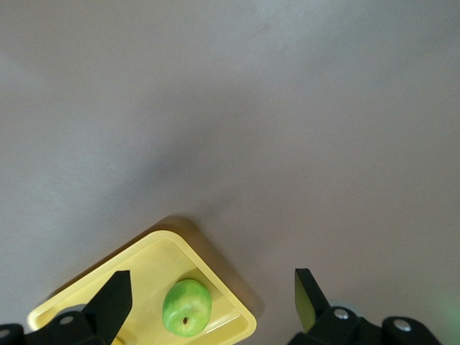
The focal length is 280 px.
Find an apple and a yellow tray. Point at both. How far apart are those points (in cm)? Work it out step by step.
Apple: at (187, 303), depth ~ 43.5 cm
Yellow tray: at (160, 260), depth ~ 47.0 cm
Offset in the image plane ~ 7.7 cm
Depth offset = 47.0 - 43.5 = 3.5 cm
Distance = sqrt(offset in the image plane**2 + depth offset**2) = sqrt(7.7**2 + 3.5**2) = 8.5 cm
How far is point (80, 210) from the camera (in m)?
0.439
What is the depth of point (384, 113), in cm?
37.9
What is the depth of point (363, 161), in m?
0.405
